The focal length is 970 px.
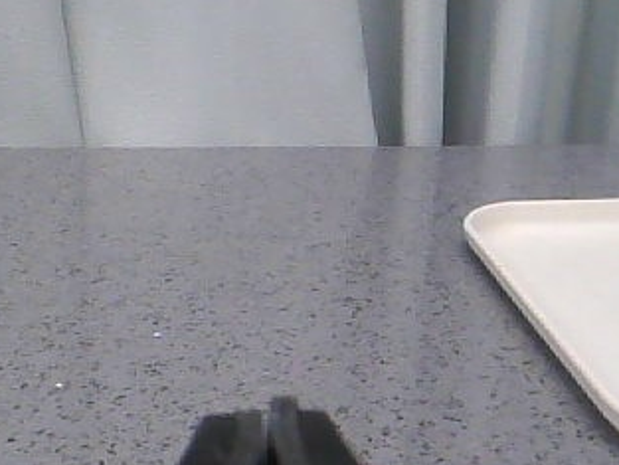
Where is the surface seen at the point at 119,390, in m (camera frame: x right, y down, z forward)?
(-0.062, 0.052, 0.316)

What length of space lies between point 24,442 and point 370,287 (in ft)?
0.542

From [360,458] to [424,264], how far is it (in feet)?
0.518

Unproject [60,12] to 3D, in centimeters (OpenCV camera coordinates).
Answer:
(-14.4, -12.6, 56.0)

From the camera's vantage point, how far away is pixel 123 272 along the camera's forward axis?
41.1cm

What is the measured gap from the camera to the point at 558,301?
391 mm

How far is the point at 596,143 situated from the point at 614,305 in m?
0.271

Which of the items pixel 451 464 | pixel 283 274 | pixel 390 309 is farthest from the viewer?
pixel 283 274

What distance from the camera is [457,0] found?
1.959 ft

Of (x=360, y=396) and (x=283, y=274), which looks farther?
(x=283, y=274)

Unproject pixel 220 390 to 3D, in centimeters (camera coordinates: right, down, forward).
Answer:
(-2.9, 5.2, 31.8)

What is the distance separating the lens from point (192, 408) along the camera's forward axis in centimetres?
30.7

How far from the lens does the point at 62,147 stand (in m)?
0.591

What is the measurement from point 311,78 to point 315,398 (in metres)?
0.312

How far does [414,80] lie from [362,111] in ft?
0.118

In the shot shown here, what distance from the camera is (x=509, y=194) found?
1.719ft

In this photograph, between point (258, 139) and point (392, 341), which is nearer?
point (392, 341)

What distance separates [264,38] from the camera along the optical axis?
579mm

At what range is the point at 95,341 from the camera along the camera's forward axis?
34.9cm

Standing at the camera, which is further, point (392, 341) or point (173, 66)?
point (173, 66)

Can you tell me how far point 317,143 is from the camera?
0.606m

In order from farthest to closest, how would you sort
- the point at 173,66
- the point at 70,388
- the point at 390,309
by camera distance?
1. the point at 173,66
2. the point at 390,309
3. the point at 70,388

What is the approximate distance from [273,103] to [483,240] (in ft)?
0.638
